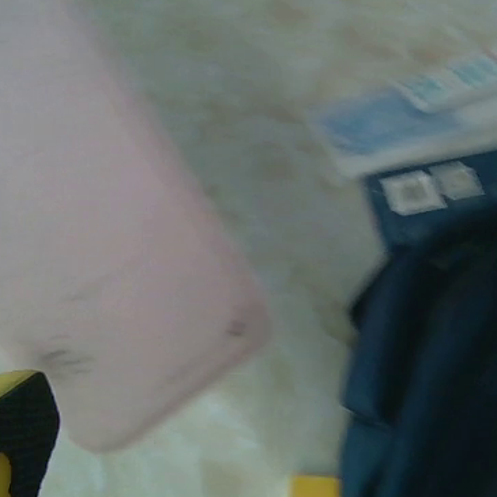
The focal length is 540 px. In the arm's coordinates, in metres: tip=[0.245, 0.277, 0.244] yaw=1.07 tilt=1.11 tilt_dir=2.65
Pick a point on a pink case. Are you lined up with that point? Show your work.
Pink case: pixel (31, 230)
Where the gripper would land if lowered straight down: below the picture
Offset right in the picture ≈ -0.097 m
Offset up in the picture ≈ 0.071 m
Picture right, in the arm's axes = (cos(yaw), sin(yaw)) = (cos(1.07), sin(1.07)) = (0.480, 0.877)
Picture up, in the arm's axes = (-sin(yaw), cos(yaw)) = (-0.877, 0.480)
Move = offset right × picture right + offset up × picture up = -0.097 × (0.480, 0.877) + 0.071 × (-0.877, 0.480) = (-0.109, -0.051) m
Target = tip + move = (0.245, 0.277) + (-0.109, -0.051) = (0.136, 0.226) m
Length of the move = √((-0.109)² + (-0.051)²) = 0.120 m
Lined up (within 0.02 m)? 0.120 ≥ 0.02, so no
